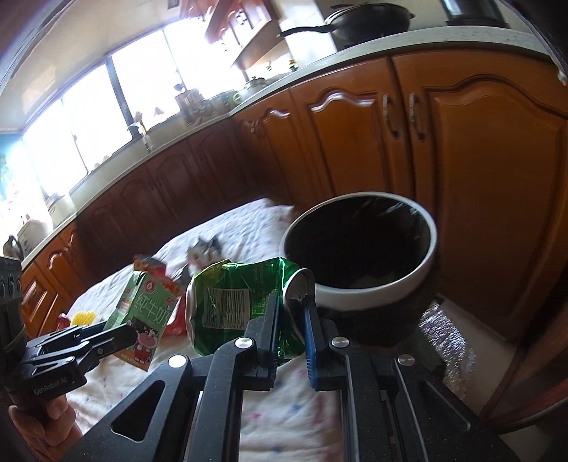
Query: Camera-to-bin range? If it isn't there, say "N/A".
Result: Depth: 7.1 inches.
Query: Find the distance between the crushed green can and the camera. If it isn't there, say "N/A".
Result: 5.4 inches from the camera.
